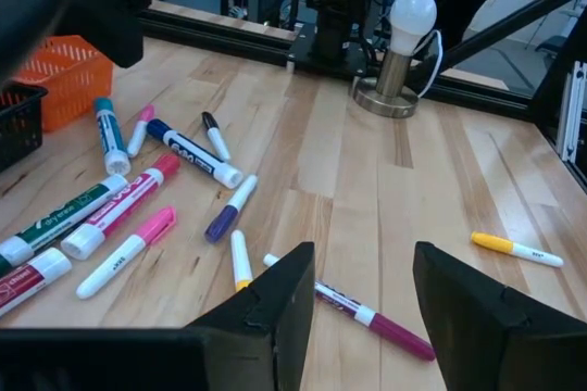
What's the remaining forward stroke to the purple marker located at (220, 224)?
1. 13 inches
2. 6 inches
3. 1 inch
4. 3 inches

2

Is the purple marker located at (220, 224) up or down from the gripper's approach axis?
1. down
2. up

1

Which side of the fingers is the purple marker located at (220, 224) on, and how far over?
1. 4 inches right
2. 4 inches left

2

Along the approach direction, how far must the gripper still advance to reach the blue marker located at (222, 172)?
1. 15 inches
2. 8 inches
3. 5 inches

2

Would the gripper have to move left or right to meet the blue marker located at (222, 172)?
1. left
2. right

1

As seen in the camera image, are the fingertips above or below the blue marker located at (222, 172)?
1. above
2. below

2

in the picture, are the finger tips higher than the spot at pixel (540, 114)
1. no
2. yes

1

